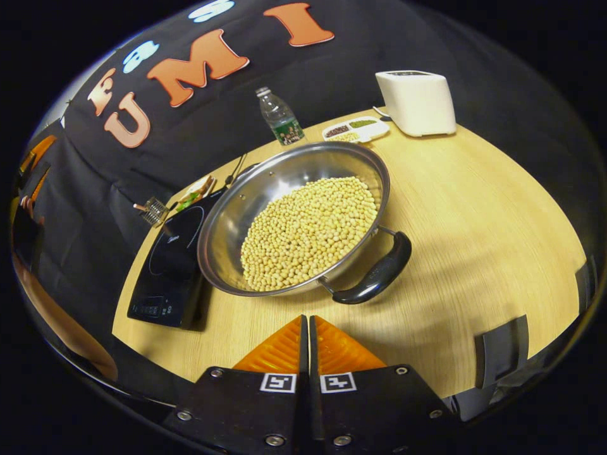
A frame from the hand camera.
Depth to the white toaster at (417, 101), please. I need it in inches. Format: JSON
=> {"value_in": 10.6}
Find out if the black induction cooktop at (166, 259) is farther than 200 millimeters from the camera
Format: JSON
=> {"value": true}
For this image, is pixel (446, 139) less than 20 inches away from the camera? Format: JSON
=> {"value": true}
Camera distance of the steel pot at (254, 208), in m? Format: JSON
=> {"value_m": 0.337}
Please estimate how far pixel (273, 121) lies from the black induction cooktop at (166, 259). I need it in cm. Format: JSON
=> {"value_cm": 40.2}
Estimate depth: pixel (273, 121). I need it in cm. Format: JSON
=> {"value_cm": 37.6}
